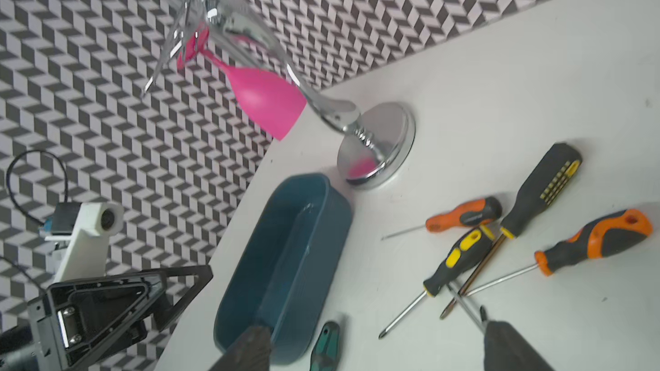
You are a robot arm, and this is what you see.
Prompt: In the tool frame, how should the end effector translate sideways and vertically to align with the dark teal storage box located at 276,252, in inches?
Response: 5.1 inches to the left / 10.0 inches down

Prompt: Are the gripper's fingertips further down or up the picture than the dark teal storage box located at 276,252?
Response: Down

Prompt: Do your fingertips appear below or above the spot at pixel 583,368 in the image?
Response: Above

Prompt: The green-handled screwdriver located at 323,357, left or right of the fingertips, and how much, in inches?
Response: 1.4 inches to the left

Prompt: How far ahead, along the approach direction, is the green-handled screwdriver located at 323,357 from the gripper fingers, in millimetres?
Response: 138 millimetres

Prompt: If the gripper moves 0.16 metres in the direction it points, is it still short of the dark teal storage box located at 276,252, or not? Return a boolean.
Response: True

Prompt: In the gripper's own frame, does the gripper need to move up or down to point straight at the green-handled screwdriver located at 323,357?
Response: Down

